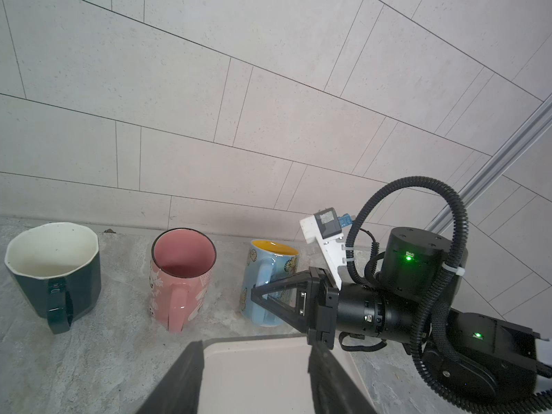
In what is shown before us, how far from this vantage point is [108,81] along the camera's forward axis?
33.1 centimetres

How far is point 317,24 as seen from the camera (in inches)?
14.91

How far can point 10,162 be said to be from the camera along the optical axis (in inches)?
13.45

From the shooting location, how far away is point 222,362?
32.4cm

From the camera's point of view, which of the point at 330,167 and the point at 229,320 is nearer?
the point at 229,320

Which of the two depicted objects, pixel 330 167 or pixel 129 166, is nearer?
pixel 129 166

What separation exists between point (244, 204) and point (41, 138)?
36.8cm

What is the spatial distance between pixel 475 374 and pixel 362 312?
100mm

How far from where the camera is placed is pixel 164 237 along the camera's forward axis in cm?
31.5

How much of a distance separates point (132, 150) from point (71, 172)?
111mm

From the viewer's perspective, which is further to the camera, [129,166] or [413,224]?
[413,224]

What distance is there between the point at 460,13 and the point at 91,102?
61.6cm

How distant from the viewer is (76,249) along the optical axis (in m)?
0.287

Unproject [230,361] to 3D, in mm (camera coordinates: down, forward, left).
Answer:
(216, 330, 69)

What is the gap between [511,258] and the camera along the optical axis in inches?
25.33

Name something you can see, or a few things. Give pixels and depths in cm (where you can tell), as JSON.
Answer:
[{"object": "blue mug", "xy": [268, 272], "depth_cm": 31.7}, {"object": "pink ghost-print mug", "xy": [182, 276]}, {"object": "dark green mug", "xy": [53, 265], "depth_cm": 28.4}]

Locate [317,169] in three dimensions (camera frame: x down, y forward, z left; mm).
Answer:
(-77, 544, -92)

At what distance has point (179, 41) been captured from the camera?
33.4 centimetres
